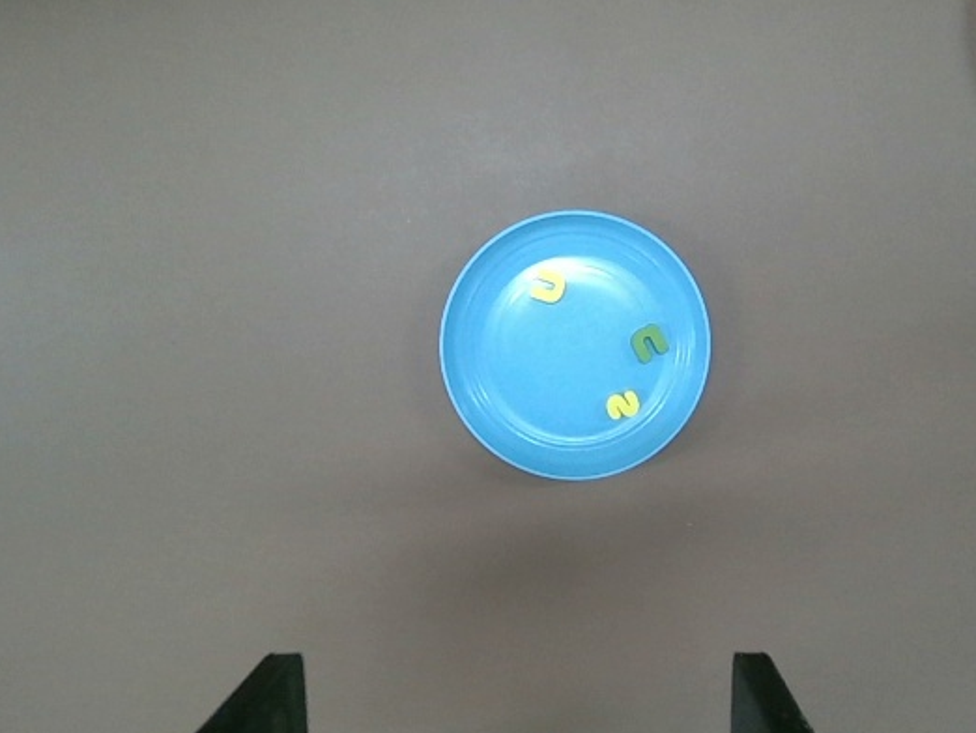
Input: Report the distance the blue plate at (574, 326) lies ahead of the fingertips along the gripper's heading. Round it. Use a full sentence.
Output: In the pointing direction, the distance still to close between the jaws and the blue plate at (574, 326) is 15 in.
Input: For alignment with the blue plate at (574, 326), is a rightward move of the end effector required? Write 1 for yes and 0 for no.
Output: 1
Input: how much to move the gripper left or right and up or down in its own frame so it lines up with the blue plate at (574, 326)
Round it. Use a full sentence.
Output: To line the gripper up with the blue plate at (574, 326) in its own frame, it should move 1 in to the right and 3 in up.
